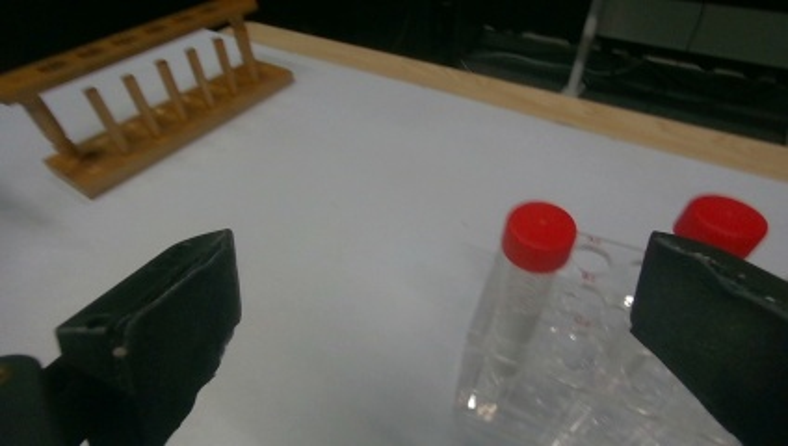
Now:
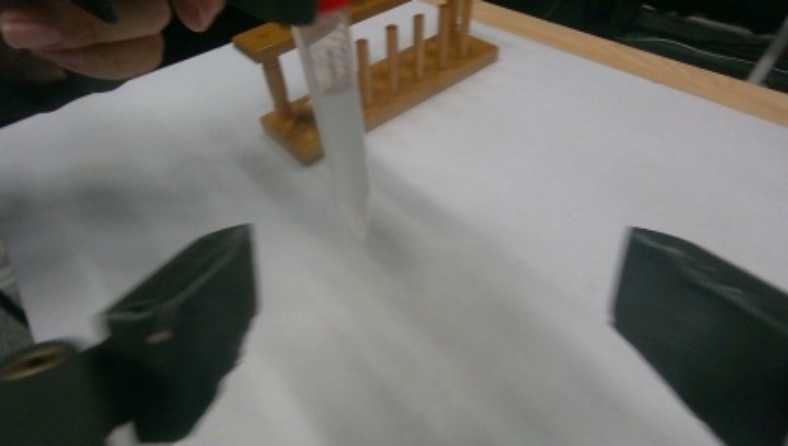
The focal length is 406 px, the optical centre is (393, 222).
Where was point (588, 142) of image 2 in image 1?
[360, 142]
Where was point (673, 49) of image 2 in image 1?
[514, 61]
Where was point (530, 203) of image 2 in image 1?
[302, 200]
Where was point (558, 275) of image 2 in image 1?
[315, 256]
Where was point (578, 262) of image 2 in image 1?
[335, 242]
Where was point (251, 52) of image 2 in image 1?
[2, 96]
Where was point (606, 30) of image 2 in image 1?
[454, 50]
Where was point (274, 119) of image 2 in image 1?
[57, 159]
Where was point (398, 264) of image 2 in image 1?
hidden
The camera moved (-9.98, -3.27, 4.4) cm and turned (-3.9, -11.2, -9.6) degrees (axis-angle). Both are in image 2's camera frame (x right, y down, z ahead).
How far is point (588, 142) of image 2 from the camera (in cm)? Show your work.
Same point in image 1: (360, 142)
Lens distortion: small
Corrected for the turn = (360, 142) rotated by (3.9, 11.2, 9.6) degrees = (456, 114)
Parallax in x = 456 - 588 = -132 px
Pixels from centre = 456 - 393 = 63 px
Depth = (focal length * move right - pixels from centre * move ahead) / parallax = (406 * (-9.98) - 63 * 4.4) / (-132) = (-4051.88 - 277.2) / (-132) = -4329.08 / (-132) = 32.8 cm
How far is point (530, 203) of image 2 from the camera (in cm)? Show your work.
Same point in image 1: (302, 200)
Lens distortion: small
Corrected for the turn = (302, 200) rotated by (3.9, 11.2, 9.6) degrees = (389, 165)
Parallax in x = 389 - 530 = -141 px
Pixels from centre = 389 - 393 = -4 px
Depth = (focal length * move right - pixels from centre * move ahead) / parallax = (406 * (-9.98) - (-4) * 4.4) / (-141) = (-4051.88 - (-17.6)) / (-141) = -4034.28 / (-141) = 28.6 cm
